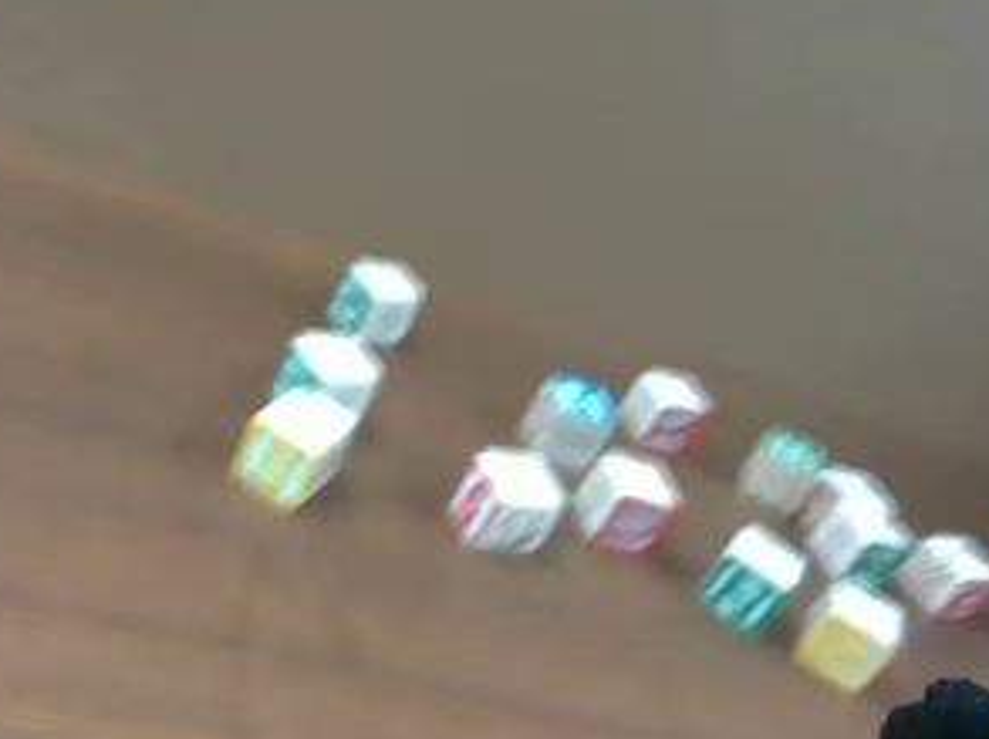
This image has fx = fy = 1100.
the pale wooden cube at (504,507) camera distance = 17 inches
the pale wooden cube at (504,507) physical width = 2 inches
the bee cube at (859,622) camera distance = 18 inches
